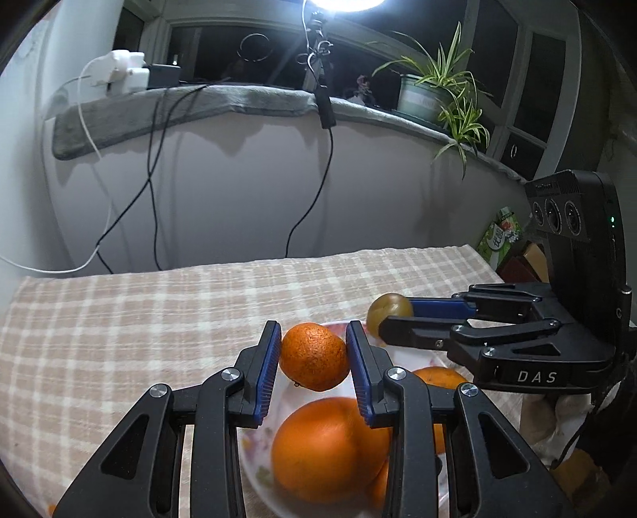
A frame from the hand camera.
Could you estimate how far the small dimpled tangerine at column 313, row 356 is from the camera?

10.7 cm

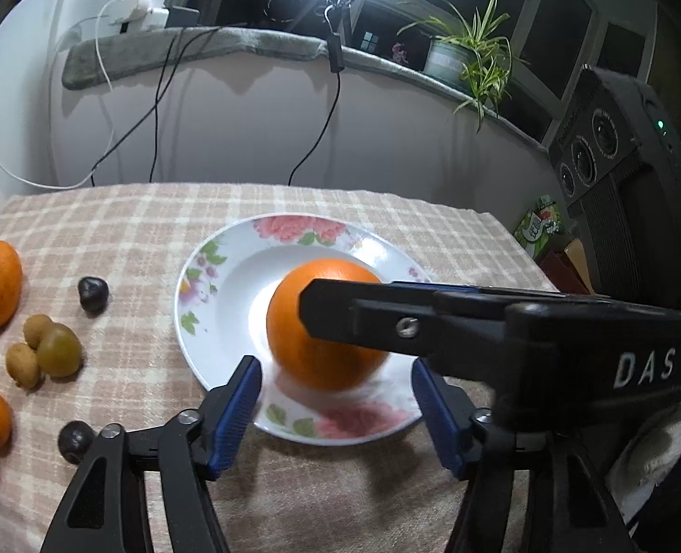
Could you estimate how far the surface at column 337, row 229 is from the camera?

23.4 cm

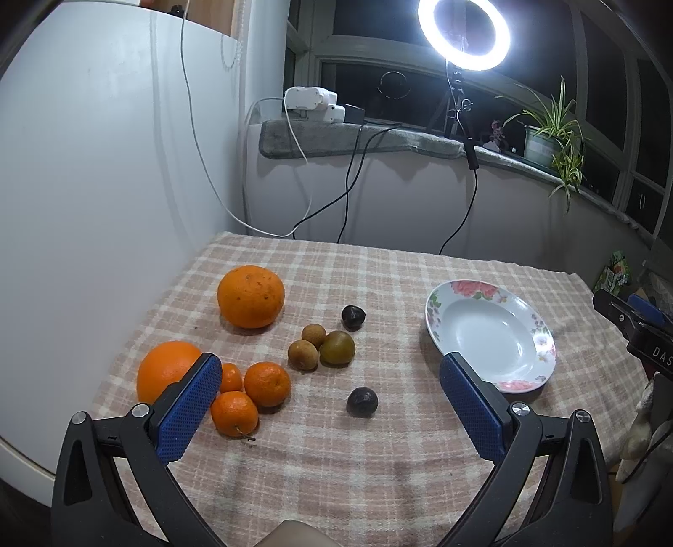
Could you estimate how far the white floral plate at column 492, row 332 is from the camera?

27.1 cm

